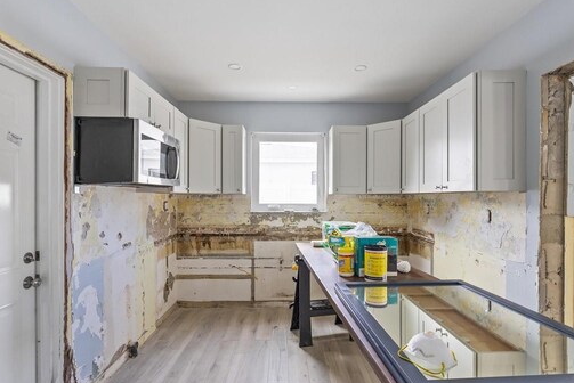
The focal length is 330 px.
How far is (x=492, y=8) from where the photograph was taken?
6.60 feet

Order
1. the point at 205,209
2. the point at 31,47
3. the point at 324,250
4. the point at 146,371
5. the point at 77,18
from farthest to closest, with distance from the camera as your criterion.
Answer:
1. the point at 205,209
2. the point at 324,250
3. the point at 146,371
4. the point at 77,18
5. the point at 31,47

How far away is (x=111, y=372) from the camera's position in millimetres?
2523

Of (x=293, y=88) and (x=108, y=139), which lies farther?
(x=293, y=88)

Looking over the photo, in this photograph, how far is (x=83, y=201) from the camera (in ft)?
7.11

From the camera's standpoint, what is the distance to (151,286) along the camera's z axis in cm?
330

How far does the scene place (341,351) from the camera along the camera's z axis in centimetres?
288

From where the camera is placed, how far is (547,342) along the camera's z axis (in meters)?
1.06

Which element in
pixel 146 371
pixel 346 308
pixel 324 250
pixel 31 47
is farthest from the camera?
pixel 324 250

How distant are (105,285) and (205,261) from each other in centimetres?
166

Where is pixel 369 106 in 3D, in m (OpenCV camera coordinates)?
(1.01, -1.04, 4.08)

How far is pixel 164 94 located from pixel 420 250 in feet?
10.9

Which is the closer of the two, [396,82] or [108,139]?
[108,139]

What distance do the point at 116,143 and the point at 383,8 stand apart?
1.80 m

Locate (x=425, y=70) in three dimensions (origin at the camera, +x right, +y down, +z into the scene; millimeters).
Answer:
(1253, -1102, 3015)

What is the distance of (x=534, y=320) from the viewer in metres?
1.24

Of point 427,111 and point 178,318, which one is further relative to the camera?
point 178,318

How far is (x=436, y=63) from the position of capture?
286cm

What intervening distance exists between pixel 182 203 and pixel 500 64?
3.45 m

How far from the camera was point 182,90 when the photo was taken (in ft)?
11.9

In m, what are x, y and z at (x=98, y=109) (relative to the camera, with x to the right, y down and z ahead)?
(-1.17, -0.51, 2.10)

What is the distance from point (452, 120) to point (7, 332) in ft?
9.81

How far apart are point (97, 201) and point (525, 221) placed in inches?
111
